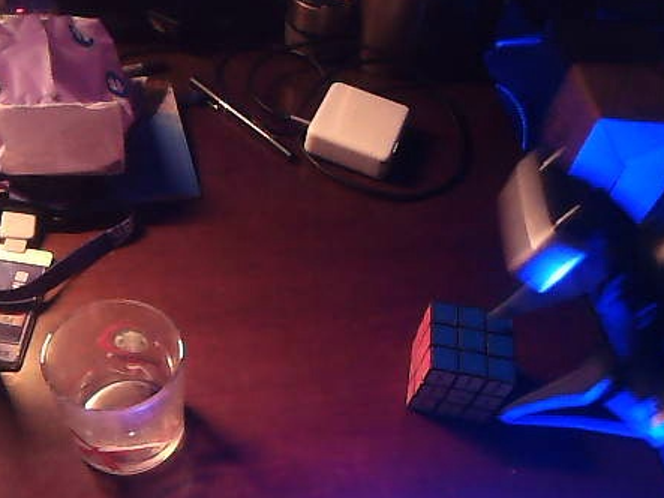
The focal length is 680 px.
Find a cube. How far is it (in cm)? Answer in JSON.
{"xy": [463, 363], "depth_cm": 44.8}
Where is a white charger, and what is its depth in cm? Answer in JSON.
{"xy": [358, 129], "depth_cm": 61.5}
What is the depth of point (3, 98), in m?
0.51
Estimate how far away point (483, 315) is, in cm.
47.2
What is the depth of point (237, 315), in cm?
52.6
